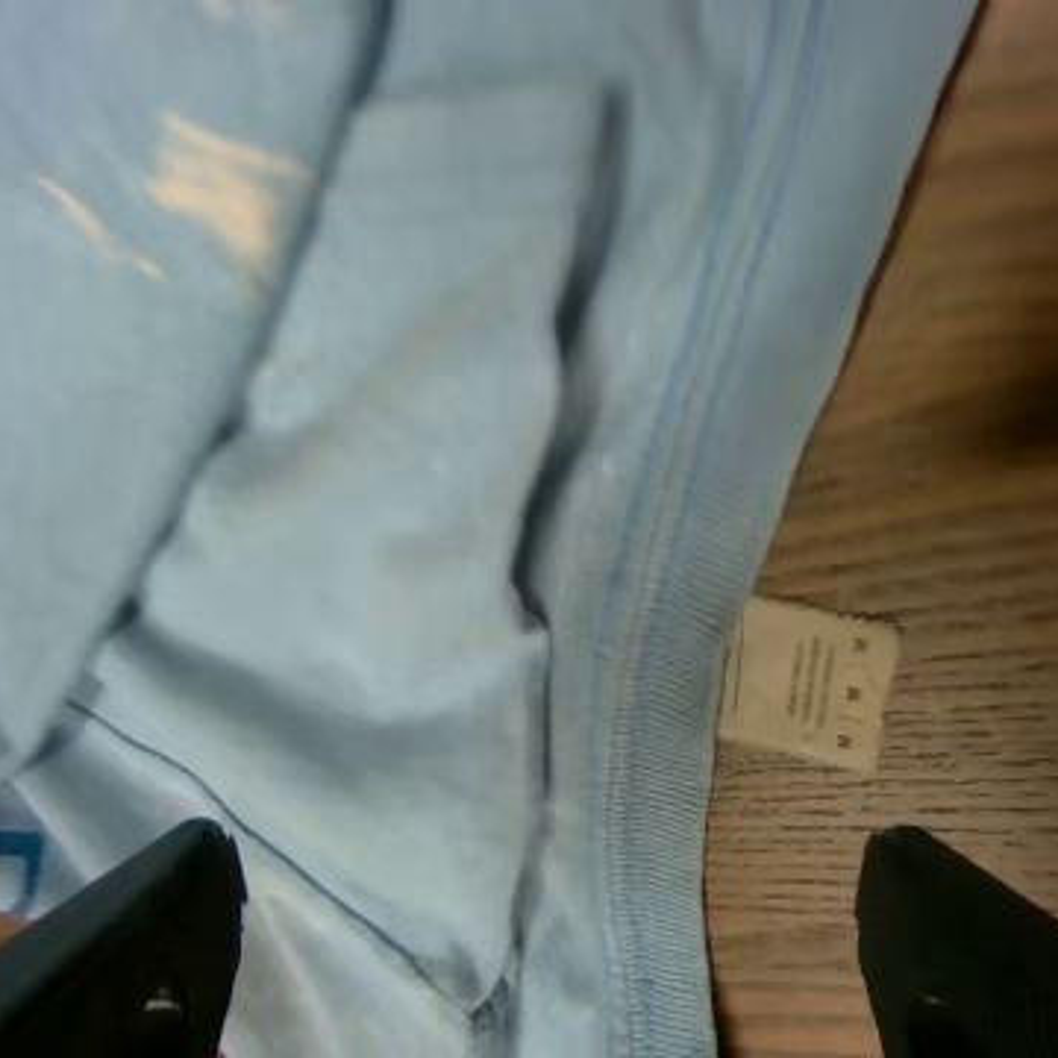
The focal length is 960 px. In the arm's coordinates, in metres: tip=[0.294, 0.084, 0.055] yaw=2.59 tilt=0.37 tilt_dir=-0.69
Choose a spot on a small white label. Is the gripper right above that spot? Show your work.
Small white label: at (806, 656)
Where the gripper would land: (696, 606)
Gap right in the picture ≈ 0.018 m
Gap up in the picture ≈ -0.006 m
Picture right, in the arm's axes = (cos(yaw), sin(yaw)) = (cos(2.59), sin(2.59)) = (-0.852, 0.524)
Picture up, in the arm's axes = (-sin(yaw), cos(yaw)) = (-0.524, -0.852)
Move = gap right × picture right + gap up × picture up = 0.018 × (-0.852, 0.524) + (-0.006) × (-0.524, -0.852) = (-0.012, 0.015) m
Goal = tip + move = (0.294, 0.084) + (-0.012, 0.015) = (0.282, 0.099) m
Distance to move = √((-0.012)² + 0.015²) = 0.019 m
Lined up (within 0.02 m)? 0.019 < 0.02, so yes
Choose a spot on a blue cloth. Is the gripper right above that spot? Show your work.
Blue cloth: at (298, 318)
Where the gripper would land: (696, 606)
Gap right in the picture ≈ -0.070 m
Gap up in the picture ≈ 0.040 m
Picture right, in the arm's axes = (cos(yaw), sin(yaw)) = (cos(2.59), sin(2.59)) = (-0.852, 0.524)
Picture up, in the arm's axes = (-sin(yaw), cos(yaw)) = (-0.524, -0.852)
Move = gap right × picture right + gap up × picture up = -0.070 × (-0.852, 0.524) + 0.040 × (-0.524, -0.852) = (0.039, -0.071) m
Goal = tip + move = (0.294, 0.084) + (0.039, -0.071) = (0.333, 0.013) m
Distance to move = √(0.039² + (-0.071)²) = 0.081 m
Lined up (within 0.02 m)? 0.081 ≥ 0.02, so no
